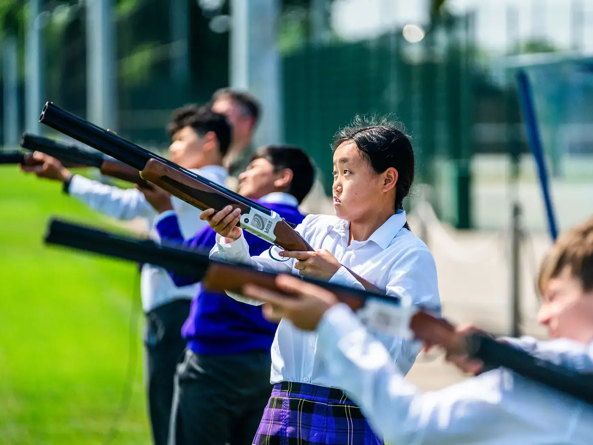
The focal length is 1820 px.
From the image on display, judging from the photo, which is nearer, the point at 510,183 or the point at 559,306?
the point at 559,306

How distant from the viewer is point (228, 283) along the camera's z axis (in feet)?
13.9

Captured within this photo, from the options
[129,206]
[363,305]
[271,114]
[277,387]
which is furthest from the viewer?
[271,114]

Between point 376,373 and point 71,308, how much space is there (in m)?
20.1

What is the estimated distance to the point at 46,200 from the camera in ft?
200

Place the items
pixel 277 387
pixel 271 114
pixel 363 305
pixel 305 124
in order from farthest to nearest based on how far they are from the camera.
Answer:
pixel 305 124
pixel 271 114
pixel 277 387
pixel 363 305

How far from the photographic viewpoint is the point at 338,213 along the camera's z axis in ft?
21.3

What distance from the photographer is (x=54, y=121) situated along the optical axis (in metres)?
6.51

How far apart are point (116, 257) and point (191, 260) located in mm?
258

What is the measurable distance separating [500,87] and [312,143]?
27.7ft

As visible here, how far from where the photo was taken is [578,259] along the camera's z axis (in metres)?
4.32

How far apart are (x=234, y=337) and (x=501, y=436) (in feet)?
14.0

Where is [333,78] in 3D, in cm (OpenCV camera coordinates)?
(81, -318, 4040)

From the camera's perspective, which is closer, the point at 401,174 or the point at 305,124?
the point at 401,174

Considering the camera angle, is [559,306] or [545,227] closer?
[559,306]

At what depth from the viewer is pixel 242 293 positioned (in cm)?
429

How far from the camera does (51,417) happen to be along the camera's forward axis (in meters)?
14.1

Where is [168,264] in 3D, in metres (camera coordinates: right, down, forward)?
(-0.29, 0.10, 4.21)

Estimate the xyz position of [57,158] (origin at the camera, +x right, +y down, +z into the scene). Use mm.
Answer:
(-1204, -321, 9212)

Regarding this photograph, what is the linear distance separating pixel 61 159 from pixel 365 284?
3630mm

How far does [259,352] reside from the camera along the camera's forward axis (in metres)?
8.58

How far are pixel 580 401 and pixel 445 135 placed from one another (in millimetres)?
31445

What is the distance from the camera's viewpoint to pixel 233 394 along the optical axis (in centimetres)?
850
